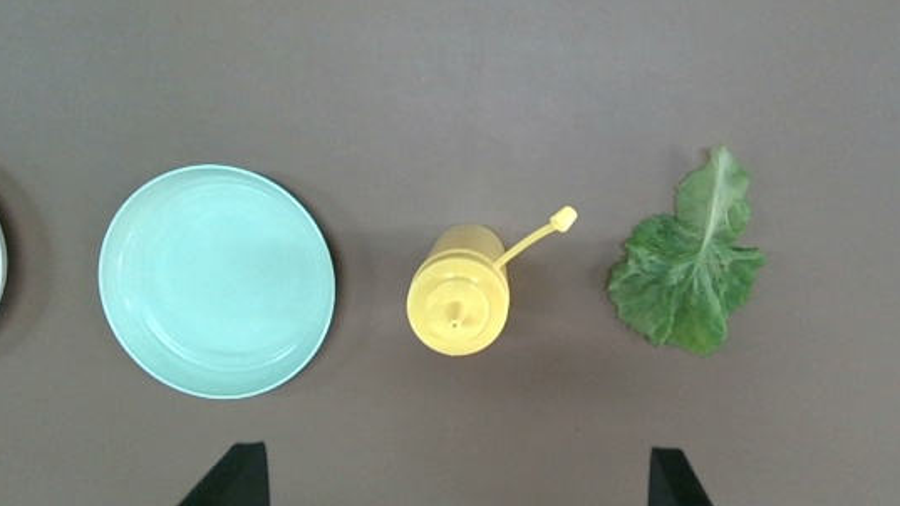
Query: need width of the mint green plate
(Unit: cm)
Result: 19.6 centimeters
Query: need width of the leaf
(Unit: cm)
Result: 10.5 centimeters
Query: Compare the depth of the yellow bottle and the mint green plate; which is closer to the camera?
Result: the yellow bottle
